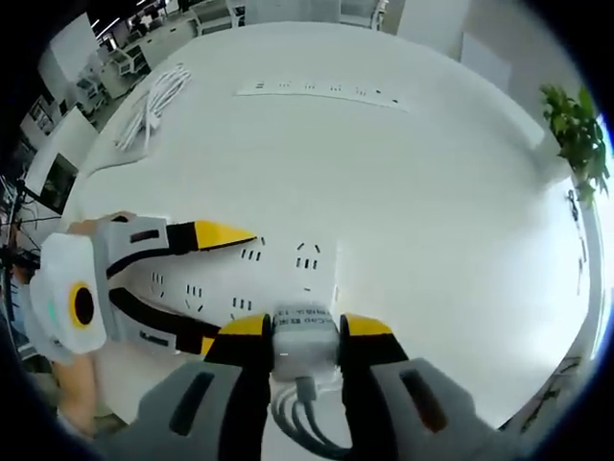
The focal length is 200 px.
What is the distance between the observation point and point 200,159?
226 millimetres

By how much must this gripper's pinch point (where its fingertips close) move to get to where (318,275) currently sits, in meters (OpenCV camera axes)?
(-0.002, -0.018, 0.030)

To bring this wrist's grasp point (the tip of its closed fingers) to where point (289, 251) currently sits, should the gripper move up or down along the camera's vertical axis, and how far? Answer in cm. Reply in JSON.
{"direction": "up", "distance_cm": 3.7}

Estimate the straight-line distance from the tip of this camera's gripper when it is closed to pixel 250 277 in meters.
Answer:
0.065

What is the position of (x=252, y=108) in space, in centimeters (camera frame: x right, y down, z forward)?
(-8.0, -18.0, 25.7)

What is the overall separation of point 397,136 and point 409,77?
244mm

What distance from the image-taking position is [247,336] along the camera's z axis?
8.3 cm

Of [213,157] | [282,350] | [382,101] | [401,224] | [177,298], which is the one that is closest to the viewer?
[282,350]

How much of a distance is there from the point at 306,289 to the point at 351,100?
11.08 inches

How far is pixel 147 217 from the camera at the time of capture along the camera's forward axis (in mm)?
118

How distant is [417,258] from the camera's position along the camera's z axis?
0.190m

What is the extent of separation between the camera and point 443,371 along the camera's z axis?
14.8 cm

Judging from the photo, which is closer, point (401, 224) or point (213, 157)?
point (401, 224)

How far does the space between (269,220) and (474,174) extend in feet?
1.037

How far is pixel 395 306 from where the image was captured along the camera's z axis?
6.89 inches

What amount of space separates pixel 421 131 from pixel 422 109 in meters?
0.070

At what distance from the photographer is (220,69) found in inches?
12.25

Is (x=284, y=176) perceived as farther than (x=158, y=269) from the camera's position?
Yes

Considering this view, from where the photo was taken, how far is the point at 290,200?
0.208 metres

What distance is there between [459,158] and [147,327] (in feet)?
1.434

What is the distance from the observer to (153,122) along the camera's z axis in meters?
0.231

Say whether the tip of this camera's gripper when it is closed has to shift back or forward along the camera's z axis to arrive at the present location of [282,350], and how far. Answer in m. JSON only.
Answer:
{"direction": "back", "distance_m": 0.040}

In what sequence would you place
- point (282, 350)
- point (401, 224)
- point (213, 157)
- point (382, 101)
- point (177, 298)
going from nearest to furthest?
point (282, 350) < point (177, 298) < point (401, 224) < point (213, 157) < point (382, 101)

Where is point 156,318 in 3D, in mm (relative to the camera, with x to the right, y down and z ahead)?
(-126, 76, 124)

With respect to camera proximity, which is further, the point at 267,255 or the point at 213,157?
the point at 213,157

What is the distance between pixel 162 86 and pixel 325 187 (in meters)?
0.375

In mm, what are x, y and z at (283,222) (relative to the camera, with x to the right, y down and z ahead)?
(-23, -6, 200)
